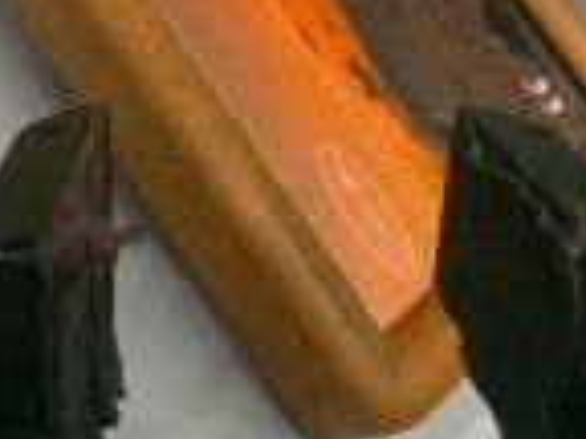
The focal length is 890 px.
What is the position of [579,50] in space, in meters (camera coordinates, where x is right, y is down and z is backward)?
(0.067, -0.040, -0.213)

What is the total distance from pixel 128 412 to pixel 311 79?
0.071m

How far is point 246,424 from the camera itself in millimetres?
163

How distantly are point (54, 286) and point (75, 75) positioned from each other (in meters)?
0.086

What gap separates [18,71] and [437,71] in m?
0.090

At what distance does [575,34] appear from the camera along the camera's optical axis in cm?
21.3

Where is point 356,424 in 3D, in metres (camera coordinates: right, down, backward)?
(0.010, 0.034, -0.152)

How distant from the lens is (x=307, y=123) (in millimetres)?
167

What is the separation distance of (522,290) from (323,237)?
0.240 ft

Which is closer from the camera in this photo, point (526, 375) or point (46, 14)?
point (526, 375)

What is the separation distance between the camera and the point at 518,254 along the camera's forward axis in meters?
0.089

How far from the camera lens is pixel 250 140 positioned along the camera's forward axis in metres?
0.156

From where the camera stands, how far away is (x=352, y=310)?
15.3 cm

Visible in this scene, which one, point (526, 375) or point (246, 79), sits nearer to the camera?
point (526, 375)

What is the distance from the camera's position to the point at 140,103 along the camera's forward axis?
0.487ft

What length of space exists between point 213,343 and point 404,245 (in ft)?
0.132

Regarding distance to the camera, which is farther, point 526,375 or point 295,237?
point 295,237

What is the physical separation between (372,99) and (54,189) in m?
0.105

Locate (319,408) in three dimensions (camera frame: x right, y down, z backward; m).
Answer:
(0.004, 0.032, -0.154)

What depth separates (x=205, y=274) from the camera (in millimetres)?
157

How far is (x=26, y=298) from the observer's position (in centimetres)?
7.3
